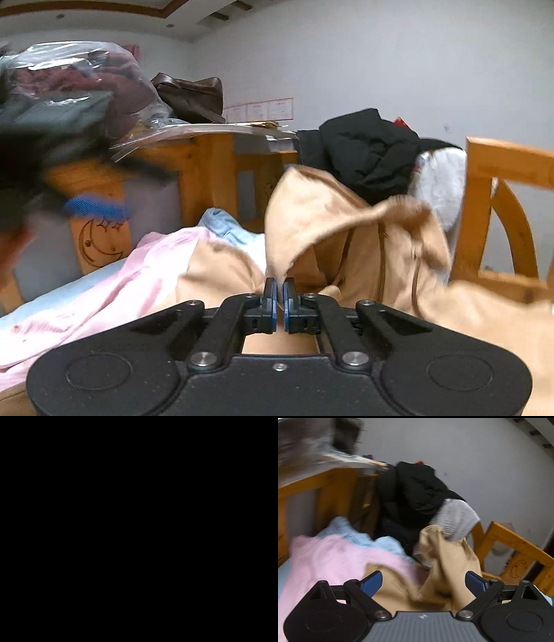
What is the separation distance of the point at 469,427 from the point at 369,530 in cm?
194.1

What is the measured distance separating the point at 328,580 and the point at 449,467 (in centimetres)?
199.3

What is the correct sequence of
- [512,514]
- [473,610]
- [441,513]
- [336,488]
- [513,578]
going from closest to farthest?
[473,610], [336,488], [513,578], [441,513], [512,514]

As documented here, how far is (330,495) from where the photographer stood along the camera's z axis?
0.377 metres

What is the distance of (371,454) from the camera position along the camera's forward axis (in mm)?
1832

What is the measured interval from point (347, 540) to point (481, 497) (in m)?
2.037

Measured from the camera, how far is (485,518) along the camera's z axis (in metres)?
2.081

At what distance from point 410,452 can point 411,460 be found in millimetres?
122

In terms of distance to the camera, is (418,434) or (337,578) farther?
(418,434)

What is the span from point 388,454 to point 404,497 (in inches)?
59.96

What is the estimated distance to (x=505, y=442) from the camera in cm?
158.8

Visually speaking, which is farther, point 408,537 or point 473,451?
point 473,451

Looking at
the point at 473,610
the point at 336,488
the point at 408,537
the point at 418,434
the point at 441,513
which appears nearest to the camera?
the point at 473,610

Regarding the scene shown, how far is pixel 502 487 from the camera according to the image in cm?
187.6

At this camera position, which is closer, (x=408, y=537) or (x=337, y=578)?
(x=337, y=578)

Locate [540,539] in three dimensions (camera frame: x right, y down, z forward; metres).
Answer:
(2.536, 0.161, 2.120)

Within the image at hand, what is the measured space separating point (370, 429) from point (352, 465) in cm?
199.5

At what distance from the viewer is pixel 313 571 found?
0.235 m

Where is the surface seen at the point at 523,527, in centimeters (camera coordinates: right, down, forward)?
(193.4, -6.6, 207.5)

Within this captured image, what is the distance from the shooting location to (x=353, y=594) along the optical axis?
0.246ft

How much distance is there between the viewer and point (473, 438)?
1646 millimetres

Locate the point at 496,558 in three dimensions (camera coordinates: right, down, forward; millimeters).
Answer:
(1383, 471, 2178)

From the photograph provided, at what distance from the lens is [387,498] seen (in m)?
0.716
